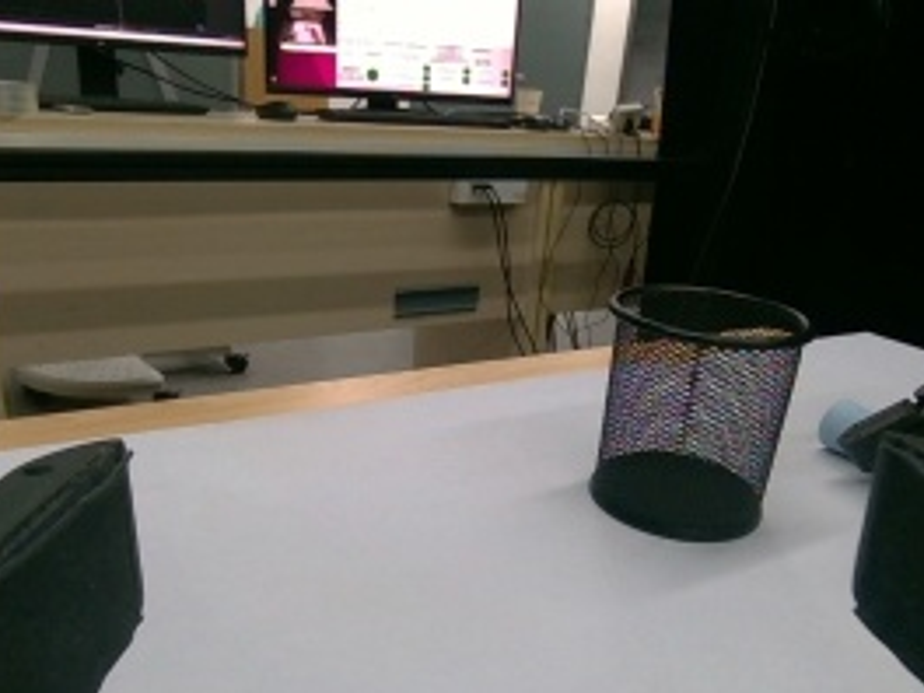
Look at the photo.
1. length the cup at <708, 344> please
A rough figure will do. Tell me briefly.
About 12 centimetres, I think.
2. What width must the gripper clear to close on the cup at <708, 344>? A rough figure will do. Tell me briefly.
About 8 centimetres across.
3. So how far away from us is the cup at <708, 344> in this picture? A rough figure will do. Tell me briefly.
About 31 centimetres from the camera.
